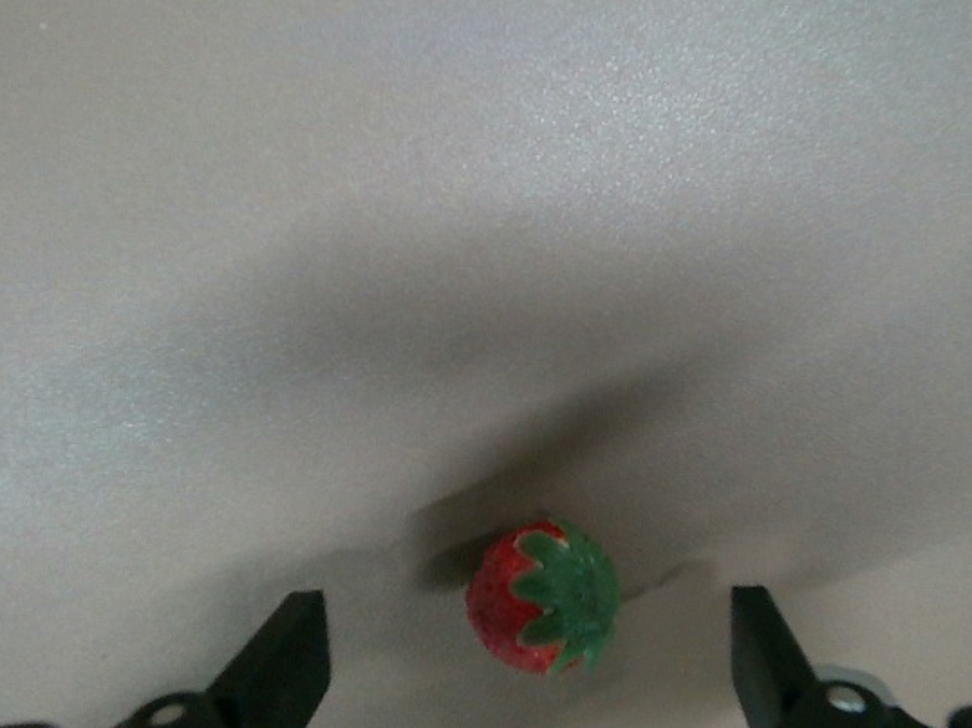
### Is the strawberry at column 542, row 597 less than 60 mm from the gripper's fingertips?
yep

